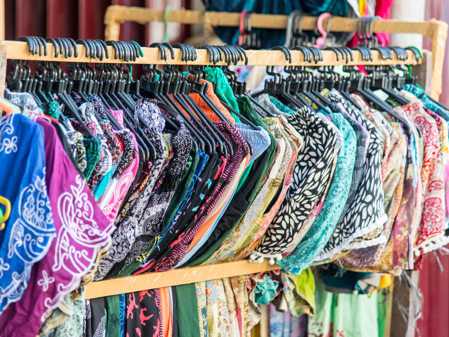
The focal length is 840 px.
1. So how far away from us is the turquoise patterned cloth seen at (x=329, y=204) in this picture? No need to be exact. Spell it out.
Nine feet
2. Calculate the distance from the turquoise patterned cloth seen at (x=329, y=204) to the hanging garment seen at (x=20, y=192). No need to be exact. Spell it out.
Three feet
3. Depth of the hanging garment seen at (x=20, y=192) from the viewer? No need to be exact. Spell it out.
Seven feet
